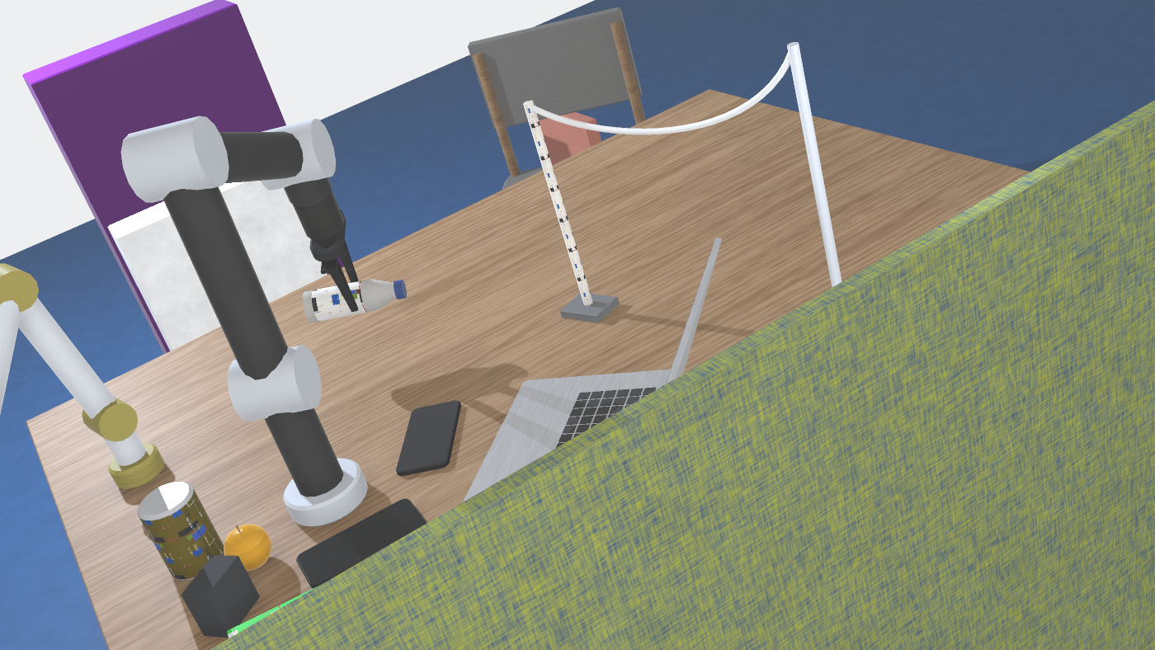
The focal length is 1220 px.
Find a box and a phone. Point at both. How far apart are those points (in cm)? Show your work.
Box: pixel (220, 595), depth: about 144.3 cm
Phone: pixel (359, 542), depth: about 153.7 cm
Gap across the image: about 15.4 cm
Depth gap = 153.7 - 144.3 = 9.4 cm
Straight-line distance = sqrt(gap across the image^2 + depth gap^2) = sqrt(15.4^2 + 9.4^2) = 18.0 cm
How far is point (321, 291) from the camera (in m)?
1.897
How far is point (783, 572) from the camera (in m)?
1.172
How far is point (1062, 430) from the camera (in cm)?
133.0
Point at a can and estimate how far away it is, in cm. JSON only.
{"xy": [180, 529], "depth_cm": 153.8}
